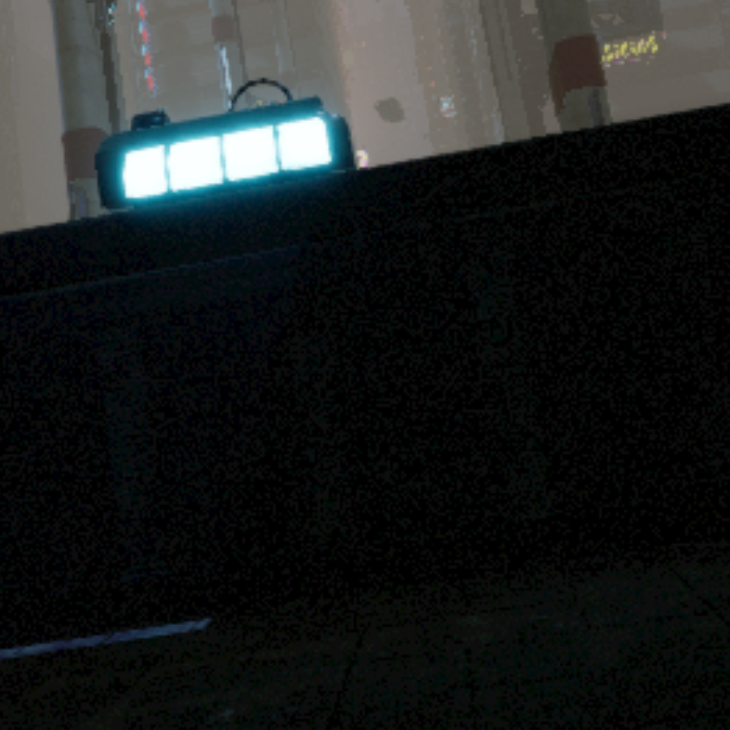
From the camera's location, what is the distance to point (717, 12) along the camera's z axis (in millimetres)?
54858

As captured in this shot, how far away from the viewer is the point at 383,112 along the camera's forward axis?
6458 cm

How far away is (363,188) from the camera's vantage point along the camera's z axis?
14.5 ft

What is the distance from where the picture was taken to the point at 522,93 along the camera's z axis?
33.6 meters

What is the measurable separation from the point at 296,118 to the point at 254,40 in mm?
59870

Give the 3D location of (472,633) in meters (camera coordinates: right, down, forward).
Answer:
(0.39, 0.94, 3.39)

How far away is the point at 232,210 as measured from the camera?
449cm

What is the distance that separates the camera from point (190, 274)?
4.36 metres

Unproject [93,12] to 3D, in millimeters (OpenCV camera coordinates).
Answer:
(-6065, -7911, 19069)

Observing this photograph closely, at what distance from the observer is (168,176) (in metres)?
4.46

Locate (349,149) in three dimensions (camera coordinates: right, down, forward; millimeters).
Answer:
(-75, -1113, 4427)

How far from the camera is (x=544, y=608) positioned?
11.6 feet

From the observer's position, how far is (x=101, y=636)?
4.36 meters

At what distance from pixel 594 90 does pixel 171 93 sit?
48.6 m
